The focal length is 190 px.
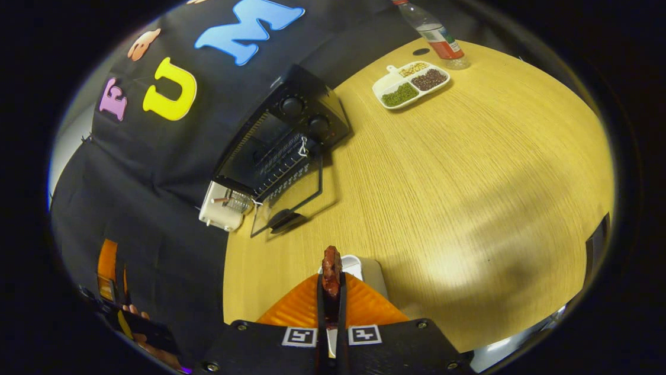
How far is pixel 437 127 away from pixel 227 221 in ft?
2.281

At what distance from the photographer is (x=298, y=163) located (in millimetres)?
377

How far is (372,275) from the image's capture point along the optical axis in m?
0.174

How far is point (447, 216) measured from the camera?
170mm

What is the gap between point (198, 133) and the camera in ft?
2.097

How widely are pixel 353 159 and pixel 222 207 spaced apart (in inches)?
20.28

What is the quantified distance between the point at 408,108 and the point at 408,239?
239 mm

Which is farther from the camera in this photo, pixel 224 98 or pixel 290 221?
pixel 224 98

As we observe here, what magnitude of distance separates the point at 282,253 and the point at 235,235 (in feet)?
1.394

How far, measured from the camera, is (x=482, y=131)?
169mm

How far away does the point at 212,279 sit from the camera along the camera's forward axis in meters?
0.962

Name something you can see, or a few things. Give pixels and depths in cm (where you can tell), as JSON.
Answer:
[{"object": "white toaster", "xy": [222, 208], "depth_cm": 58.8}, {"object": "black electric oven", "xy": [288, 143], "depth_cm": 47.9}, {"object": "wooden table", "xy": [452, 175], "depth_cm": 18.4}, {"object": "red-labelled bottle", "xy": [437, 34]}, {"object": "small white dish", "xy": [354, 265]}]

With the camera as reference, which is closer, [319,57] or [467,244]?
[467,244]

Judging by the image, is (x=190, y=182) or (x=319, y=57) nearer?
(x=319, y=57)

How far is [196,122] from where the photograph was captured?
59.8cm

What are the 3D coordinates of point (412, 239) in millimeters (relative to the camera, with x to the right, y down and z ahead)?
(87, 64, 189)

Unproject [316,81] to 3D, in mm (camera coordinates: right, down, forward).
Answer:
(-40, -304, 411)

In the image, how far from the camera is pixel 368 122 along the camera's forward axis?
1.137 ft
